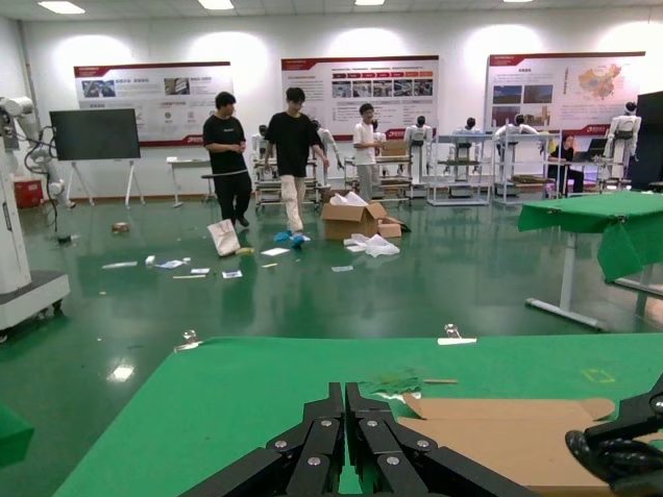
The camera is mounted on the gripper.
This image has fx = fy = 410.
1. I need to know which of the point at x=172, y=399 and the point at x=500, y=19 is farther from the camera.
point at x=500, y=19
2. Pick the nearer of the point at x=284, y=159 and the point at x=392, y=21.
point at x=284, y=159
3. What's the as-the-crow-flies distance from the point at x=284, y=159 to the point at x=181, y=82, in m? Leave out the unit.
2.91
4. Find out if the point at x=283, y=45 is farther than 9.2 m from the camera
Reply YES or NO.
NO.
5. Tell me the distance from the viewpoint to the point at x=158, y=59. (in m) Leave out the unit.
5.88
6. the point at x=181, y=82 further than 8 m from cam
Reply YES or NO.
NO.
